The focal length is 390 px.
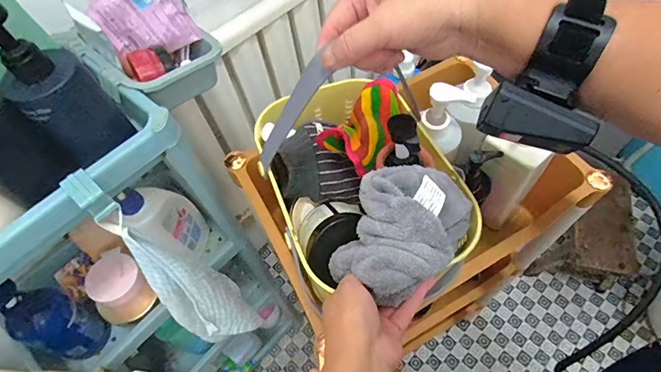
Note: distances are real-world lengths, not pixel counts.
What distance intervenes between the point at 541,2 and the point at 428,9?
6.8cm

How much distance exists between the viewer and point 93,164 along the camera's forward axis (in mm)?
399

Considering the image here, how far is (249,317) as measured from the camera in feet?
2.181

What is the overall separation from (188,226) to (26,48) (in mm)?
375

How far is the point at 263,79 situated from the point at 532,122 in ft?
2.223

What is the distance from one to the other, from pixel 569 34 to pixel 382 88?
248 mm

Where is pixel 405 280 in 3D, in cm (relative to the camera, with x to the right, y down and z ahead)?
(6.0, 7.5, 30.9)

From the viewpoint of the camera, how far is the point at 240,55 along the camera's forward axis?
795mm

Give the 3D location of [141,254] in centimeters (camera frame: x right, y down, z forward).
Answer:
(-21.7, 8.0, 46.0)

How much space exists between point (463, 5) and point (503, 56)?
46 mm

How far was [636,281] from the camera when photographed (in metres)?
1.188

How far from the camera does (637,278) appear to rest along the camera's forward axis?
1.192 m

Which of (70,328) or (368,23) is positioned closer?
(368,23)

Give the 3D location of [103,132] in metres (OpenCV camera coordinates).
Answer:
(-0.233, -0.055, 0.413)

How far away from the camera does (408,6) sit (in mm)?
246

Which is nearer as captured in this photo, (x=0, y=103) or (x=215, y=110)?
(x=0, y=103)

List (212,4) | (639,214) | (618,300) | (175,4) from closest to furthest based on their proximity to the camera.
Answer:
(175,4), (212,4), (618,300), (639,214)

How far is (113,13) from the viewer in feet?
1.521

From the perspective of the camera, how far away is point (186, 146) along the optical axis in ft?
2.706

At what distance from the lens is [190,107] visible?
786mm

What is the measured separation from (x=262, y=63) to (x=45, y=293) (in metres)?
0.541

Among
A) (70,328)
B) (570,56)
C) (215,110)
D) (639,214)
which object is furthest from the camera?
(639,214)

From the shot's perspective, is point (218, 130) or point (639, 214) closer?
point (218, 130)
